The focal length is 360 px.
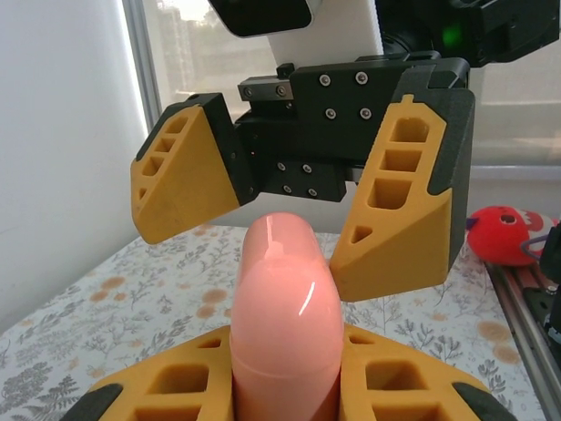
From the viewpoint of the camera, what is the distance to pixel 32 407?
0.403 m

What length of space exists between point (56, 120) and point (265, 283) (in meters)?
0.723

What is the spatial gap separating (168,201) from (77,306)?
1.760 feet

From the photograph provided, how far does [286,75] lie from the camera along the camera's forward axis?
0.171 meters

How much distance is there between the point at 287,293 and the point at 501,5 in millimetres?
217

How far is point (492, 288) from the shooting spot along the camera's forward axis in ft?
1.799

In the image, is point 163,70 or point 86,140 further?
point 163,70

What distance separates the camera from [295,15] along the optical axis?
138mm

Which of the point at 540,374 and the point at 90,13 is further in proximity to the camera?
the point at 90,13

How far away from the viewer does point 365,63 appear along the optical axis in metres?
0.144

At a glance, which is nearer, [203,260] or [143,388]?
[143,388]

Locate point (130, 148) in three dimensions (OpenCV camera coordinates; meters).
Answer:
(-0.344, -0.141, 0.819)

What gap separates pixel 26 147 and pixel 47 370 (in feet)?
1.185

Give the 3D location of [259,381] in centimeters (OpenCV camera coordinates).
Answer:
(-0.4, 3.1, 6.4)

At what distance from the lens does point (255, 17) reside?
0.468 feet

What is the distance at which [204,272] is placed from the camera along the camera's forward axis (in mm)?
651

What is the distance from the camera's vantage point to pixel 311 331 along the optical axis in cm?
6.0

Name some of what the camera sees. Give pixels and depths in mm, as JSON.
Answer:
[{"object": "glossy salmon-pink charging case", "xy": [285, 312], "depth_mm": 60}, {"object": "red plush toy", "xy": [501, 234], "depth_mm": 563}]
